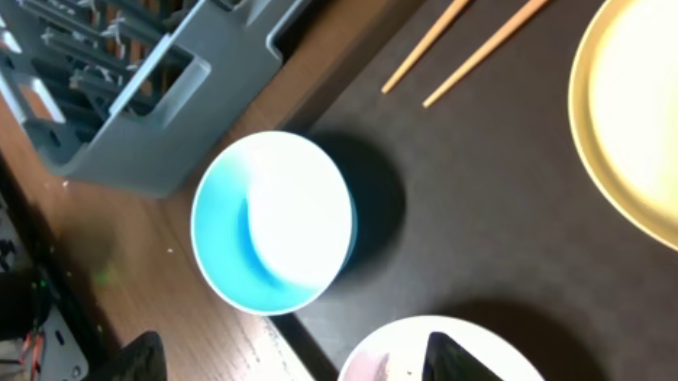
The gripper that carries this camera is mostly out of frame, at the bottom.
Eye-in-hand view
How far left/right, up/down and in/out from the fingertips is the yellow plate at (664, 68)?
Answer:
8.1 inches to the right, 1.2 inches up, 7.6 inches forward
